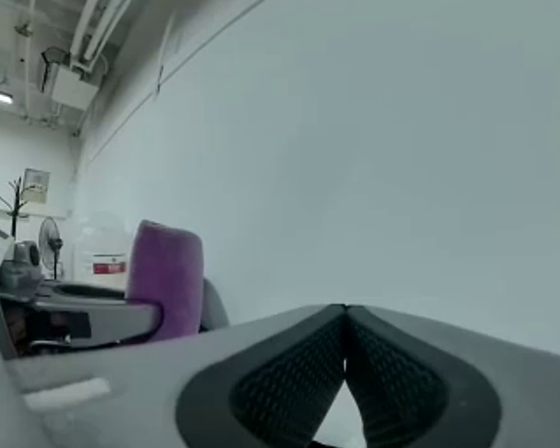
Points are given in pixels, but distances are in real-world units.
1. Can you measure the point at [485, 280] to the point at [499, 143]?
22.6 cm.
2. Depth estimate for the point at [532, 294], please.
28.3 cm.
3. Would you say the point at [485, 280] or the point at [258, 290] is farther from the camera?
The point at [258, 290].
4. Depth reading at the point at [197, 37]?
115.5 cm.
